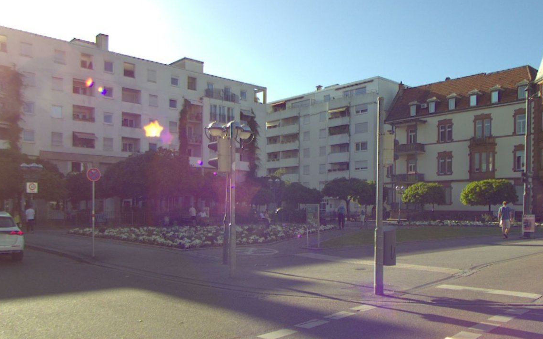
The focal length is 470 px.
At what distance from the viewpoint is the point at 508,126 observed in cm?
5613

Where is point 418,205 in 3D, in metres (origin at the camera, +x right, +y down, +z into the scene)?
(19.24, 4.67, 62.06)

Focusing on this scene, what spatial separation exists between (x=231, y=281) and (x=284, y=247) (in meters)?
6.97

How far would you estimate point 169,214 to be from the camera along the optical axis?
36718mm

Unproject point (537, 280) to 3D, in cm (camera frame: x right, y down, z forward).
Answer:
(549, 221, 970)

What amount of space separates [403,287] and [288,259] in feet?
17.3

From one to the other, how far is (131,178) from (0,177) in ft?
29.3

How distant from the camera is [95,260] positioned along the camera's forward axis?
14.3m

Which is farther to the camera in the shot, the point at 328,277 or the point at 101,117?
the point at 101,117

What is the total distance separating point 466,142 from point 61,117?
156ft

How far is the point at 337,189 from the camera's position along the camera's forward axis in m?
50.5

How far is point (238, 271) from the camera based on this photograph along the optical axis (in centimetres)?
1145

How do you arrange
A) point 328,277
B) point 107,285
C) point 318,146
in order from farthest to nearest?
point 318,146
point 328,277
point 107,285

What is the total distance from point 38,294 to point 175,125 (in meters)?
52.6

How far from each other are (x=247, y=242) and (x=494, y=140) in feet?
157

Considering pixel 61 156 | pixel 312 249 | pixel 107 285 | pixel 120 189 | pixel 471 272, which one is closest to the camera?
pixel 107 285

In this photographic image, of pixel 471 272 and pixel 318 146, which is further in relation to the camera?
pixel 318 146

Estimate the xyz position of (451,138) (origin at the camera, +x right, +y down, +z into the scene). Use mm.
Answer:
(23148, -3799, 61575)

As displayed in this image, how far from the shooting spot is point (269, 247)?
16562mm

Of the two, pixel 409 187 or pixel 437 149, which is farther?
pixel 437 149

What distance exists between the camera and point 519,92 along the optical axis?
55.9 m

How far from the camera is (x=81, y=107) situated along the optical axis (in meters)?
53.6

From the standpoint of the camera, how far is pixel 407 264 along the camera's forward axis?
12.4 meters
